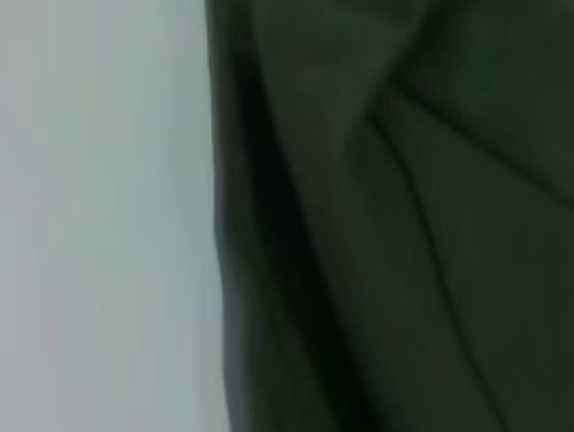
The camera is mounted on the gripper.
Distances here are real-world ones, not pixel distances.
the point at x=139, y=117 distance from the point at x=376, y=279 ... 6.1cm.
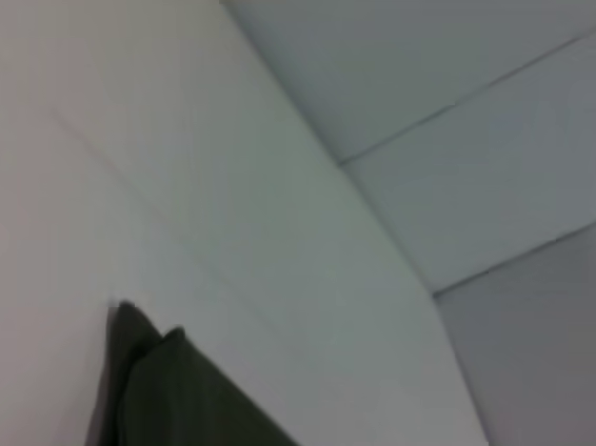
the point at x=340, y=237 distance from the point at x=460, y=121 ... 36.4cm.
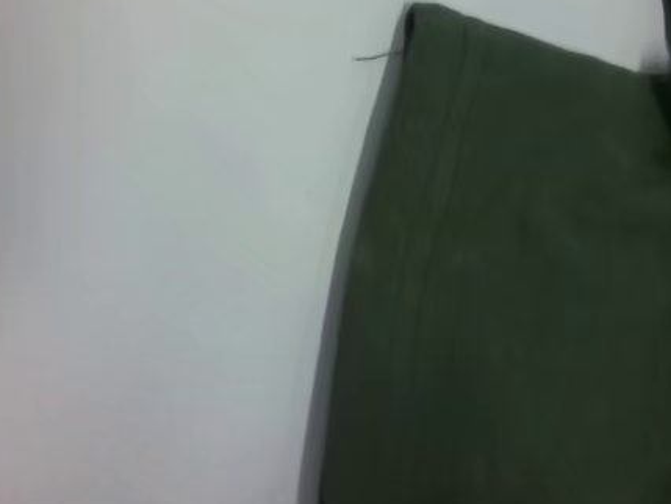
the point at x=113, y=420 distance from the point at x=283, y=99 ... 7.8cm.
